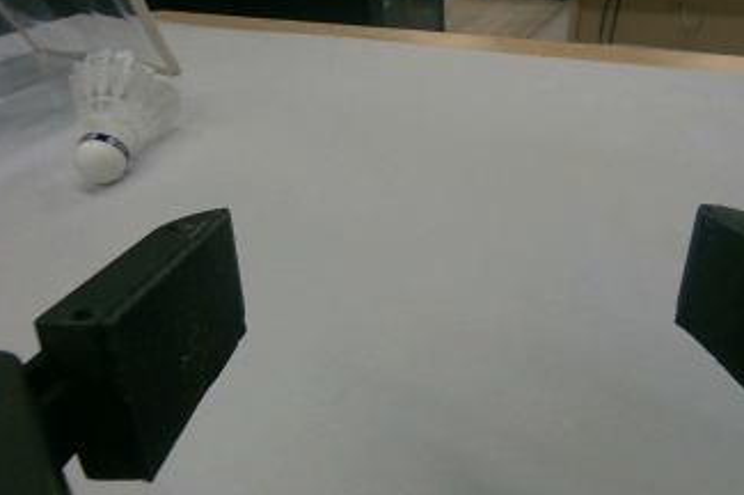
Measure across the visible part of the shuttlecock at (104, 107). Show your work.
True size ~ 6.2 cm
Opposite edges: (73, 74), (142, 147)
Size in the image = sqrt((142 - 73)**2 + (147 - 74)**2) = 100 px
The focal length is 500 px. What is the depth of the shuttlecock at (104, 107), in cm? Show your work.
Depth = focal length * true size / size in the image = 500 * 6.2 / 100 = 31.0 cm
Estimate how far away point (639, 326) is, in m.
0.186
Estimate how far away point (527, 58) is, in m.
0.403
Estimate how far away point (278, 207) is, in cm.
26.3
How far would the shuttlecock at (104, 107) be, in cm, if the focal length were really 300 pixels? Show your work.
Depth = focal length * true size / size in the image = 300 * 6.2 / 100 = 18.6 cm
